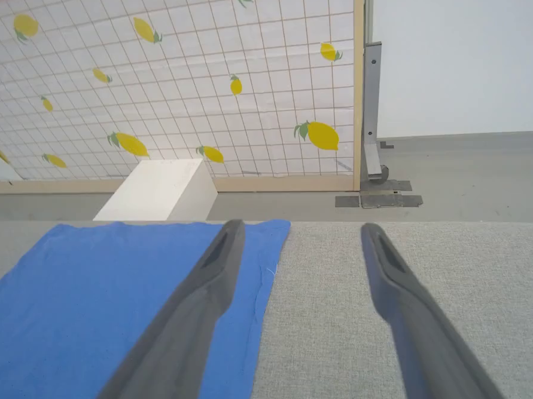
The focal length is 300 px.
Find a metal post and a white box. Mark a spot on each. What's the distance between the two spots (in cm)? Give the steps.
Metal post: pixel (372, 108), depth ≈ 88.7 cm
White box: pixel (160, 191), depth ≈ 81.6 cm
Offset across the image ≈ 65.5 cm
Depth offset = 88.7 - 81.6 = 7.1 cm
Total distance = √(offset across the image² + depth offset²) = √(65.5² + 7.1²) = 65.9 cm
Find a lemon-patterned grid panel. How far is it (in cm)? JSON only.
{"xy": [177, 78], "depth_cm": 73.6}
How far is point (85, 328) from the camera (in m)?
0.29
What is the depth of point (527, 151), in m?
0.90
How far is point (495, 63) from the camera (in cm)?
78.1
